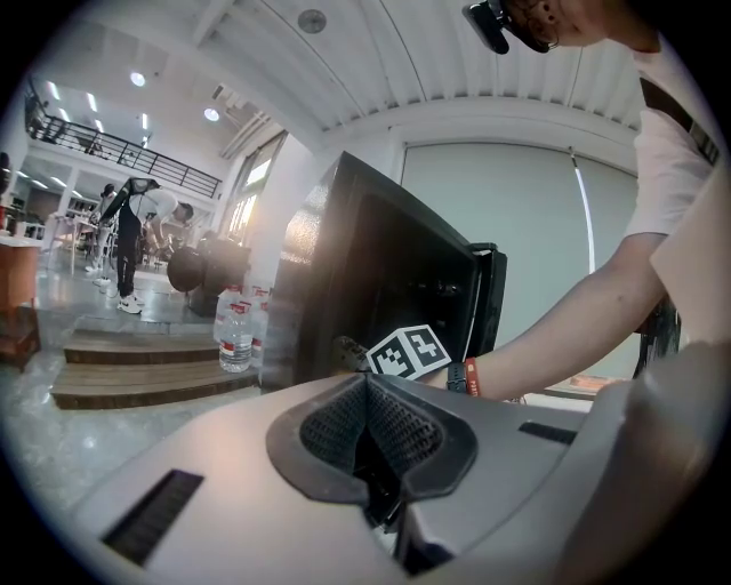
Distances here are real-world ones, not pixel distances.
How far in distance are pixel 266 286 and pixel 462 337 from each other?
2047mm

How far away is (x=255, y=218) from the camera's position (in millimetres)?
2773

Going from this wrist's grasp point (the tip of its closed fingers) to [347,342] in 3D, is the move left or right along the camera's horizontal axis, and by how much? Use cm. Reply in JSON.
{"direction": "left", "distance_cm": 5.7}

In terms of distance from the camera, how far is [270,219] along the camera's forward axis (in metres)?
2.468

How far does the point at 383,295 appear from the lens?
1.839 feet

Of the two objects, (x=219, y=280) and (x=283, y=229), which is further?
(x=283, y=229)

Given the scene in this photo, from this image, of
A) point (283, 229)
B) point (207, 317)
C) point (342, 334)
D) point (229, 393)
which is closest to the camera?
point (342, 334)

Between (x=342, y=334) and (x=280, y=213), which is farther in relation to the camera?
(x=280, y=213)

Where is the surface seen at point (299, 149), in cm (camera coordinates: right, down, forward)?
(-114.9, -247.7, 244.3)

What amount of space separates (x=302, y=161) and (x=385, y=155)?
156.5 centimetres

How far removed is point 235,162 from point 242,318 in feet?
26.797

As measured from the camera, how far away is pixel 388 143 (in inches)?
62.14

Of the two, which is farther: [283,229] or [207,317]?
[283,229]

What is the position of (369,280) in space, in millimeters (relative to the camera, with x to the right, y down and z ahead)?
(15, -29, 564)

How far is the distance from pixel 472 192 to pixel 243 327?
2.353m

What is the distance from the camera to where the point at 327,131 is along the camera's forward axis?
1.984 m

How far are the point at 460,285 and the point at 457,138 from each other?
210.1 cm

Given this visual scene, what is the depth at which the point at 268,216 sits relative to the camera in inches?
98.46

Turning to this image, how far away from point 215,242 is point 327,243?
2.208 meters

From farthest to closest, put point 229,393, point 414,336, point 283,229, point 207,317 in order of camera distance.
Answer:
point 283,229
point 207,317
point 229,393
point 414,336

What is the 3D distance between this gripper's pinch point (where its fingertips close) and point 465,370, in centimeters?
17.5

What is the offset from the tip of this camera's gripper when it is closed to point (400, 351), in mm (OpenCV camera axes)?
(39, 29, 110)

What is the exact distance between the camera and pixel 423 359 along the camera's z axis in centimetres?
20.8

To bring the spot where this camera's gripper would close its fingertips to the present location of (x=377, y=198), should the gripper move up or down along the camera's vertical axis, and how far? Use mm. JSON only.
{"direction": "up", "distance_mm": 171}

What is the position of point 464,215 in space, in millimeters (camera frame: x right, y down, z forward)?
(893, -667, 1361)

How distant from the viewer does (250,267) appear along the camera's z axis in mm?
2577

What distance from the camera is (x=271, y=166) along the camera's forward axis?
376.5 cm
